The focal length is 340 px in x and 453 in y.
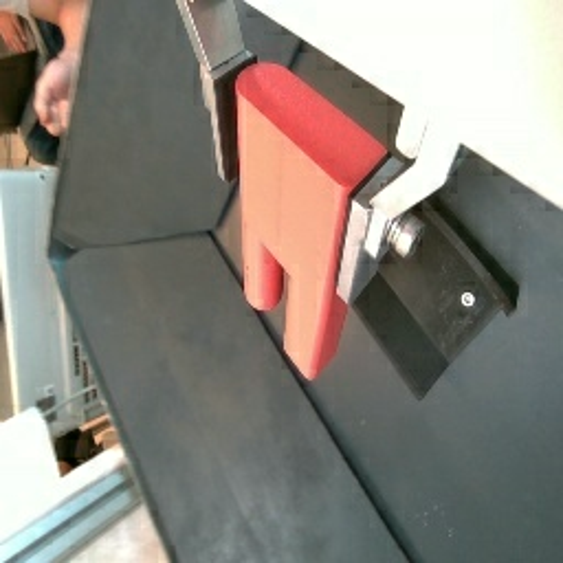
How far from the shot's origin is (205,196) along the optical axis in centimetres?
46.5

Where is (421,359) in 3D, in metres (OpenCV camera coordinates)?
(0.137, 0.055, 0.321)

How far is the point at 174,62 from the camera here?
1.278 ft

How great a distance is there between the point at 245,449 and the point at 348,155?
355mm

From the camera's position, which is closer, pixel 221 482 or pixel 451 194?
pixel 451 194

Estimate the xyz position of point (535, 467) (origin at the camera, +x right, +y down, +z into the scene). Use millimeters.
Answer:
(225, 121, 294)

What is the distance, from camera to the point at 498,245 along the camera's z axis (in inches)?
11.55

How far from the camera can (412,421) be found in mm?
354

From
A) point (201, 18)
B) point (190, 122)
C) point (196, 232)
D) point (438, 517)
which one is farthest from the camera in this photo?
point (196, 232)

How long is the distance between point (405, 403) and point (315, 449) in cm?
11.2

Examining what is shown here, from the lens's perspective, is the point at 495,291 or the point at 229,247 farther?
the point at 229,247

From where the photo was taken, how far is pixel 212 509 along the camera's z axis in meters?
0.389

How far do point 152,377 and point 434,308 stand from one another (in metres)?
0.337

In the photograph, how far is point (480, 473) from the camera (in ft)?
1.051

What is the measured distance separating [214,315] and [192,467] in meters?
0.143

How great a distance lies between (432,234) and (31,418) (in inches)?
18.14

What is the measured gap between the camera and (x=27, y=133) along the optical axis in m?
1.266

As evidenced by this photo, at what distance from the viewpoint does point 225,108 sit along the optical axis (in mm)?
133

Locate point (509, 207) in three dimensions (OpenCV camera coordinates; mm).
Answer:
(197, -46, 286)

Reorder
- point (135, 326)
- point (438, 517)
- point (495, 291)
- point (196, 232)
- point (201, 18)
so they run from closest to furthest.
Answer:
point (201, 18)
point (495, 291)
point (438, 517)
point (135, 326)
point (196, 232)

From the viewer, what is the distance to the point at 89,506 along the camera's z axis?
16.25 inches

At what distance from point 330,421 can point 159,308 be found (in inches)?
9.91

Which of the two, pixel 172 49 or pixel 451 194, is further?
pixel 172 49
